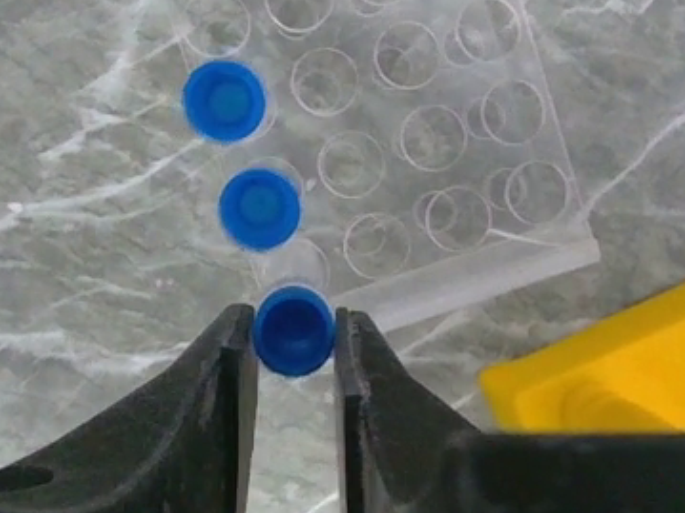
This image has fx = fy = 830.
how far is the blue-capped tube at (290, 325) from the surface at (588, 61) in real life
Give it in inches. Reply in plain English. It may not be in the frame, in which case answer N/A. I'd say 5.0 inches.
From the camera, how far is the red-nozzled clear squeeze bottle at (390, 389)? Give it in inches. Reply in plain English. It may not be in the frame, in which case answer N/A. N/A
